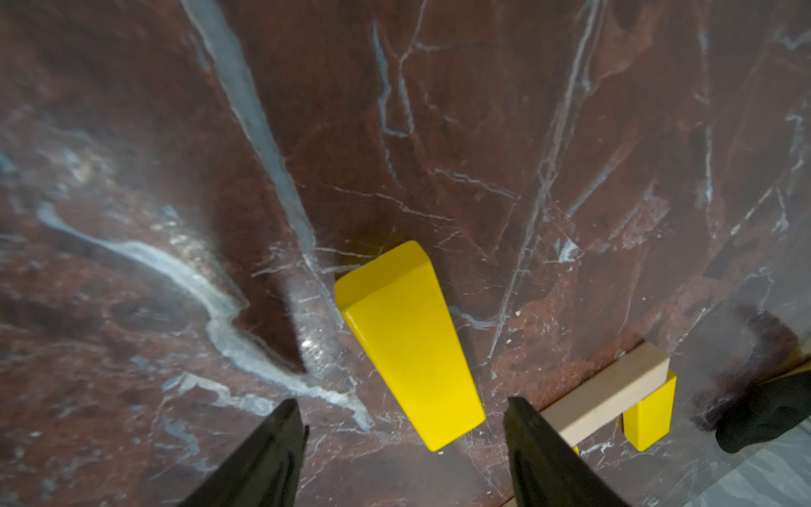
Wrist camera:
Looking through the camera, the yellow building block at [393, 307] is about 8.5 cm away.
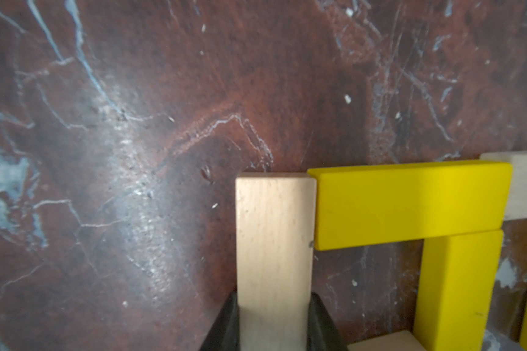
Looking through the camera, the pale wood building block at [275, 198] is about 7.5 cm away.
